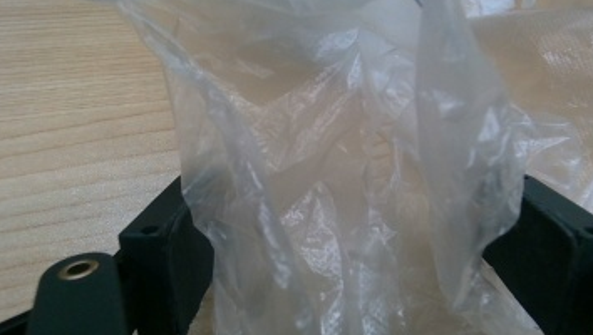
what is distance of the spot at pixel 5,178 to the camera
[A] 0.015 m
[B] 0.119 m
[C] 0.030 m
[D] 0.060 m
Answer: [B]
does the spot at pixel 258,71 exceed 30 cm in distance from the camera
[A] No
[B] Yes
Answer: [A]
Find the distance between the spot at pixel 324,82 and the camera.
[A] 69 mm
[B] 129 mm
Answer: [B]
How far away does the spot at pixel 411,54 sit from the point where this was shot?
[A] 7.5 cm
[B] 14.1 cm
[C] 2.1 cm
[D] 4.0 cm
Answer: [B]
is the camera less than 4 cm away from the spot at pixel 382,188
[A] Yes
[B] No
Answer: [B]
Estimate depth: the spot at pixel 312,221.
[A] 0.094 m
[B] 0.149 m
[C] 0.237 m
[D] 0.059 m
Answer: [A]
